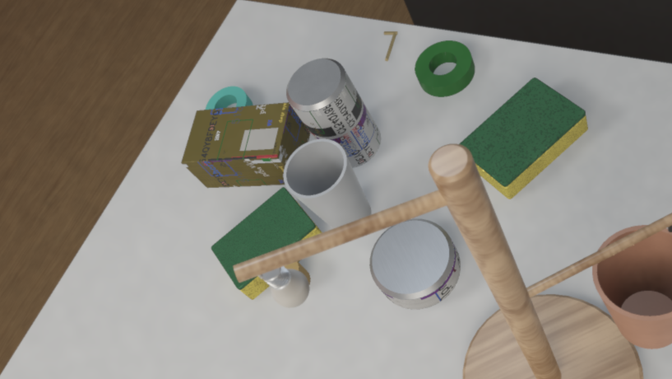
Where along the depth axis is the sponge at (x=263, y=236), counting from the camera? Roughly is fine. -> 79 cm.
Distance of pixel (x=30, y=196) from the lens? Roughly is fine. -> 241 cm.
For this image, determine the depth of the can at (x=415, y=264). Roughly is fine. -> 70 cm.
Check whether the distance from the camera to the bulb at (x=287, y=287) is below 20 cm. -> Nope.
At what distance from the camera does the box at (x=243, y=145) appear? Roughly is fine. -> 82 cm.
